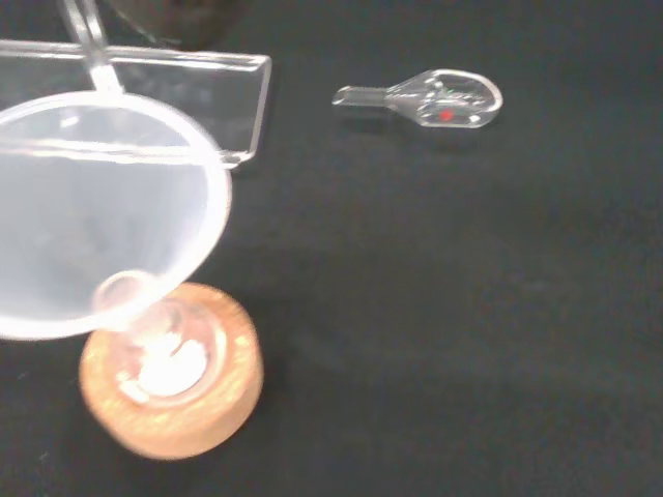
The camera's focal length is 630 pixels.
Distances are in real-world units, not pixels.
(1) Report the point-to-point distance between pixel (493, 299) and pixel (373, 246). Roughly is fine. Answer in a sentence.
Solution: They're about 73 mm apart.
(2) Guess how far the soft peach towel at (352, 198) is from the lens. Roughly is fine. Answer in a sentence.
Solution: No soft peach towel in view, so I can't say.
(3) Out of pixel (347, 227) and pixel (190, 416), which one is the farther away? Answer in a sentence.
Solution: Pixel (347, 227), it's more distant.
(4) What's the z-distance of the small round-bottom flask at (160, 357) from the camera? Roughly is fine. Answer in a sentence.
Solution: That's 276 mm.
